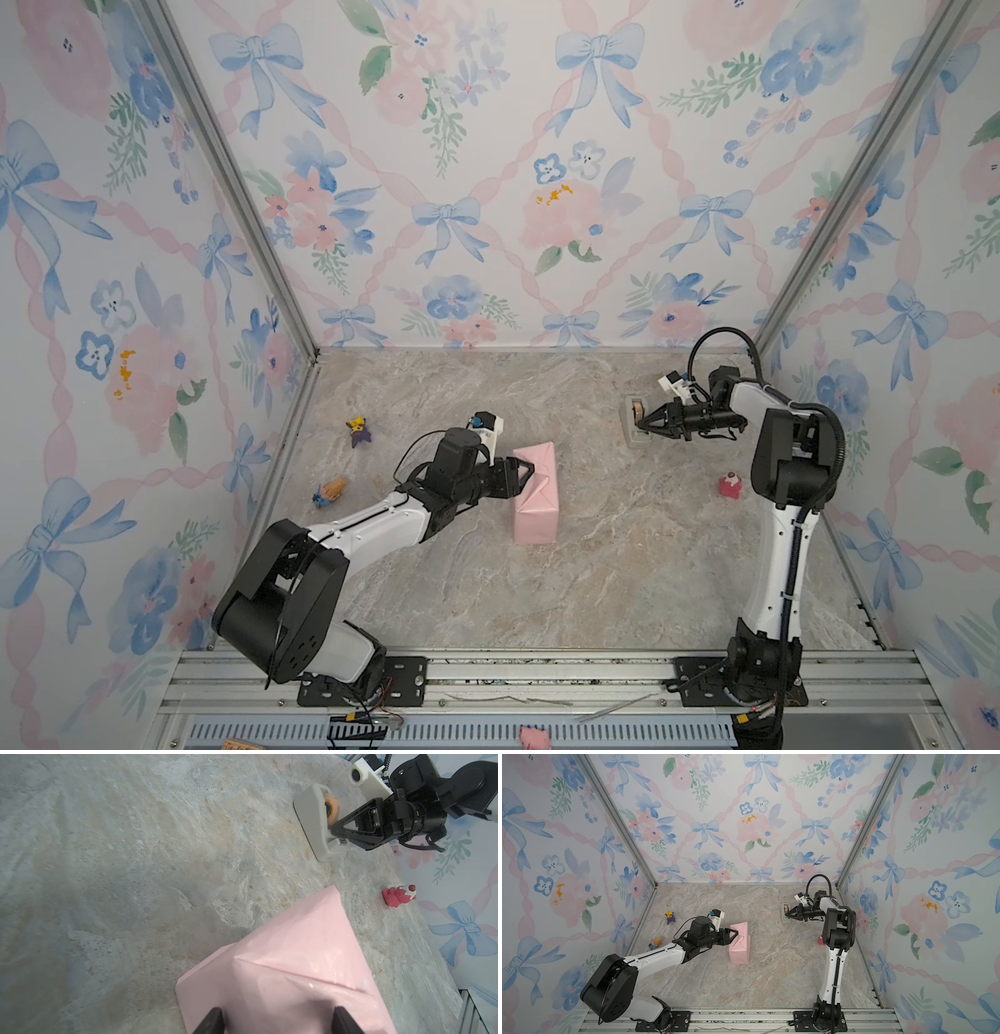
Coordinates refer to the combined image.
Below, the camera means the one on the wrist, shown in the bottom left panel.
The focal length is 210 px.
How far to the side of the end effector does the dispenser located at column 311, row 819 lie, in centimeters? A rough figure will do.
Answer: right by 6 cm
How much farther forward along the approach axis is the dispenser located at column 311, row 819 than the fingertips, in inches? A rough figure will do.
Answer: about 12 in
